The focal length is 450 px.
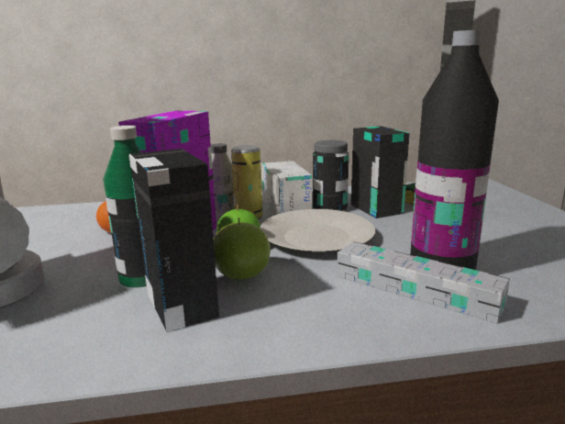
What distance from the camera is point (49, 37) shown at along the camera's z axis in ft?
3.659

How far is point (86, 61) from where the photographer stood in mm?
1146

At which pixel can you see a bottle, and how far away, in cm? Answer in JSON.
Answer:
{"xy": [222, 179], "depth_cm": 83.3}

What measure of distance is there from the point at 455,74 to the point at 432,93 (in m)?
0.032

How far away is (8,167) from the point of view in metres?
1.198

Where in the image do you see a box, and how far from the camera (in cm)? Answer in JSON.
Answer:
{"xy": [379, 171], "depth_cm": 80.4}

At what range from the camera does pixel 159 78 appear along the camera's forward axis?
3.890ft

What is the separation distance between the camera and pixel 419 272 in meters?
0.545

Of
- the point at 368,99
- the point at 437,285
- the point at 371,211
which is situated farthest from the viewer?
the point at 368,99

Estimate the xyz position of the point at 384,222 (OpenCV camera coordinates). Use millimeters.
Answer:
(185, 19, 814)

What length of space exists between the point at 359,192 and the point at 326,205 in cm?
7.3

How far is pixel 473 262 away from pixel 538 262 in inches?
5.20

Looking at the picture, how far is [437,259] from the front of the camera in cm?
58.4

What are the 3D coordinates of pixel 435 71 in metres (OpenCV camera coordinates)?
(0.439, -0.404, 1.295)

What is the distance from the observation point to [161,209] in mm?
458

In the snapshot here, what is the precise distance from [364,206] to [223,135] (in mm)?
550

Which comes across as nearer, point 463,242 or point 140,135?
point 463,242

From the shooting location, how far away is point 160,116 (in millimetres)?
687

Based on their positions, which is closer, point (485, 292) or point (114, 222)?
point (485, 292)
